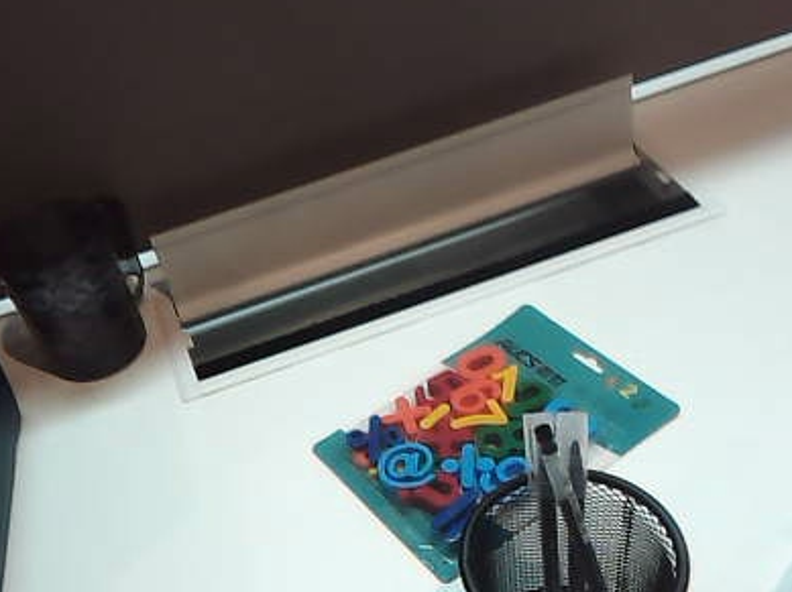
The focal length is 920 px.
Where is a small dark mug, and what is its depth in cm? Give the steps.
Pixel: (70, 285)
Opposite edges: (57, 202), (84, 381)
Size in pixels = sqrt((84 - 57)^2 + (381 - 202)^2) = 181 px
True size: about 12.1 cm
Distance from the camera = focal length * true size / size in pixels = 920 * 12.1 / 181 = 61.5 cm
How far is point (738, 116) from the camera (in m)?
0.707
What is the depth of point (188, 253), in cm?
66.3
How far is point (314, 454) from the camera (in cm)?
56.5
